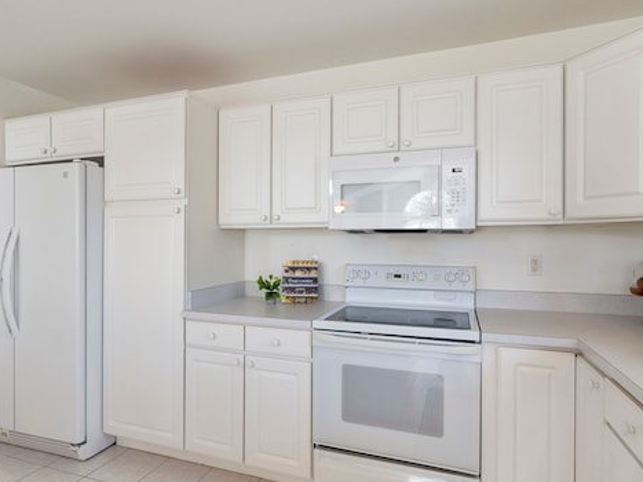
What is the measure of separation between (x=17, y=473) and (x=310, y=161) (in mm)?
2402

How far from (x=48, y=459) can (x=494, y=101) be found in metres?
3.22

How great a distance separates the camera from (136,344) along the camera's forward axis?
223cm

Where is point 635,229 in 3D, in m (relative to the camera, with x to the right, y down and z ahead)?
(1.63, -0.06, 1.87)

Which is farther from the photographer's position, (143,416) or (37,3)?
(143,416)

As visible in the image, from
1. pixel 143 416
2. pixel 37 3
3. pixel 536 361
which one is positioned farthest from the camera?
pixel 143 416

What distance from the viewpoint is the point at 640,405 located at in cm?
101

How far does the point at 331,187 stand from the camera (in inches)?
81.9

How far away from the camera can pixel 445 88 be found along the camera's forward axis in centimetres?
189

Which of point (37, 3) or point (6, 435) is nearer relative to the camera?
point (37, 3)

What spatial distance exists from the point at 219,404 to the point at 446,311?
134 centimetres

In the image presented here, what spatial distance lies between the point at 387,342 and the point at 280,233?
1.21 metres

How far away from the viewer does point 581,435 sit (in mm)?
1406

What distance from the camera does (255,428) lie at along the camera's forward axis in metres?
1.95

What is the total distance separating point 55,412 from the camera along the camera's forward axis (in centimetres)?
224

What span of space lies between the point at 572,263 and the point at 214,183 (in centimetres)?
213

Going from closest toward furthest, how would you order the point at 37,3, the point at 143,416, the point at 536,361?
the point at 536,361 → the point at 37,3 → the point at 143,416

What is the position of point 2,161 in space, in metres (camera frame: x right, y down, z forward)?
(-2.19, -0.54, 2.64)

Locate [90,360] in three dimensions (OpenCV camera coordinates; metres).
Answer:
(-1.38, 0.71, 2.27)

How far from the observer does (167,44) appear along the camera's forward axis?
2.22 meters

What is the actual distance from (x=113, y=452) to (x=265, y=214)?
5.70ft

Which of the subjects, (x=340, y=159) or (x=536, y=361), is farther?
(x=340, y=159)

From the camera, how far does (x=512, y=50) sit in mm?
2096
